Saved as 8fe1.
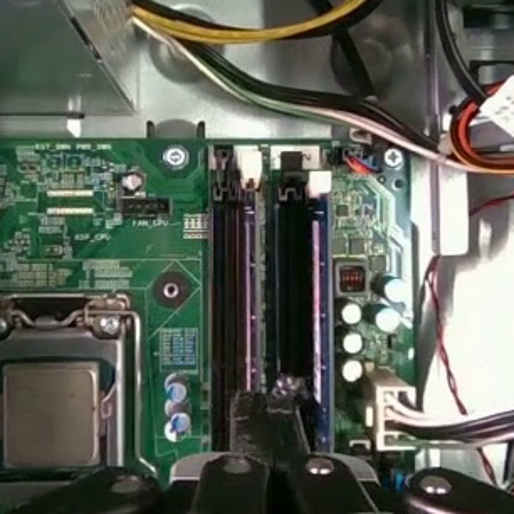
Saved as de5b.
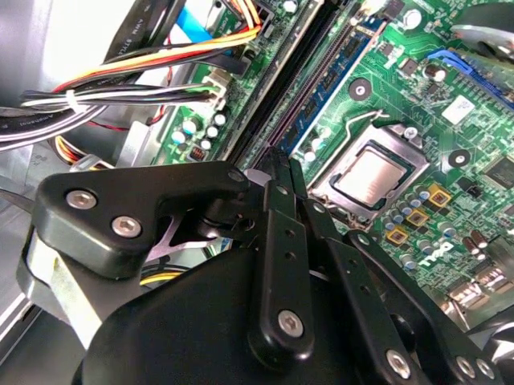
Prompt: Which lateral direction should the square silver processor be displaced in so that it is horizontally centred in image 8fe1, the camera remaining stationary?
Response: right

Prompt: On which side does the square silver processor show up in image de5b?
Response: right

